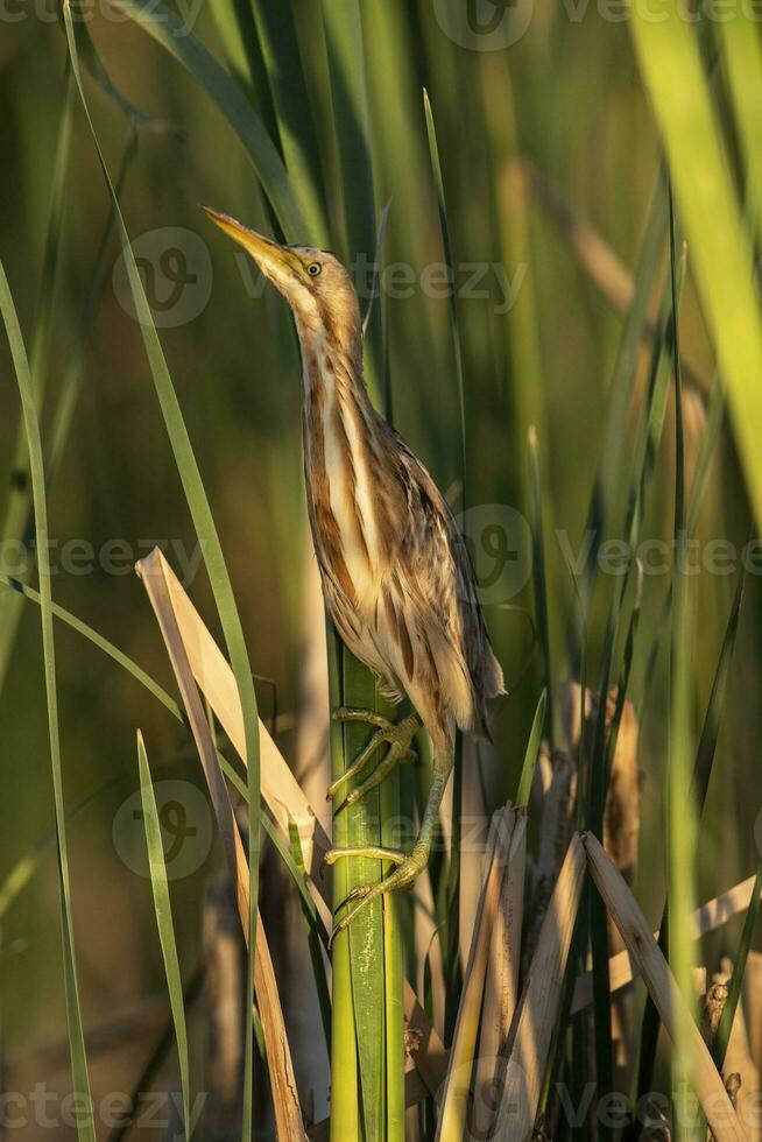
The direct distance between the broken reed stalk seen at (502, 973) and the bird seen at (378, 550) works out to 24.2cm.
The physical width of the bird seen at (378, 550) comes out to 8.0cm.
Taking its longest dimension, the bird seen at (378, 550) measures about 35.0cm.
